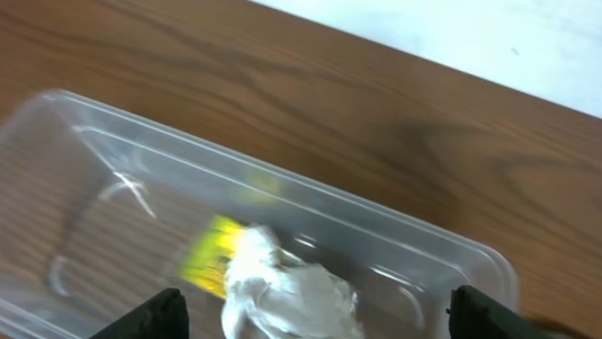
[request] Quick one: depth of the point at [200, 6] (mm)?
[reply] It's roughly 430 mm from the lens.
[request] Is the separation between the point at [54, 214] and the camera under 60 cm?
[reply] yes
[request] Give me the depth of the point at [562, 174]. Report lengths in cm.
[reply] It's about 33.0 cm away.
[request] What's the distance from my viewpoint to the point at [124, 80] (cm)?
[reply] The camera is 37.8 cm from the point at [124, 80].
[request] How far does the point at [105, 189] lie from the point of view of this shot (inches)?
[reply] It's 12.4 in away.
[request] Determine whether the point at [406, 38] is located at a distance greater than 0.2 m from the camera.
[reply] yes
